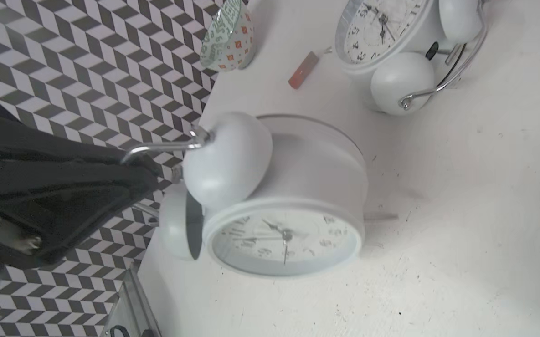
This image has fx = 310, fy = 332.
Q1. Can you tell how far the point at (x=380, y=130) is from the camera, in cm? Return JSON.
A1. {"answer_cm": 27.3}

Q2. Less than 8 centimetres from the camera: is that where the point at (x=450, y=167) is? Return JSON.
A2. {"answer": false}

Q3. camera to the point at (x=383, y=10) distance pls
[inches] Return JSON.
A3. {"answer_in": 10.3}

